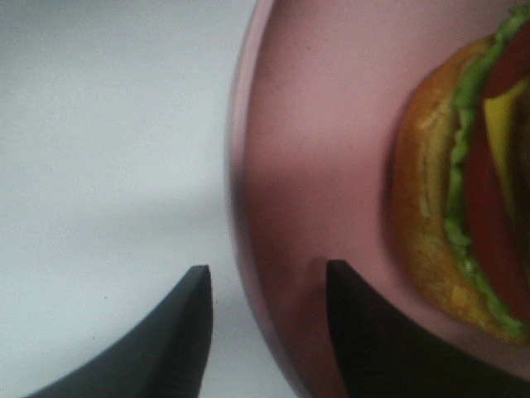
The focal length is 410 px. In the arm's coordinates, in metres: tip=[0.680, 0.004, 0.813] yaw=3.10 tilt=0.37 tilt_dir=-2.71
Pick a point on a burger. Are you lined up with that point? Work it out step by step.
Burger: pixel (460, 192)
Spot straight below the gripper: (212, 225)
Offset right in the picture: about 0.056 m
Offset up in the picture: about 0.028 m
Picture right, in the arm's axes = (cos(yaw), sin(yaw)) = (cos(3.10), sin(3.10)) = (-0.999, 0.042)
Picture up, in the arm's axes = (-sin(yaw), cos(yaw)) = (-0.042, -0.999)
Move = offset right * picture right + offset up * picture up = 0.056 * (-0.999, 0.042) + 0.028 * (-0.042, -0.999) = (-0.057, -0.026) m
Target = tip + move = (0.680, 0.004) + (-0.057, -0.026) = (0.623, -0.022) m
Length of the move = sqrt((-0.057)^2 + (-0.026)^2) = 0.063 m
Lined up (within 0.02 m)? 0.063 >= 0.02, so no
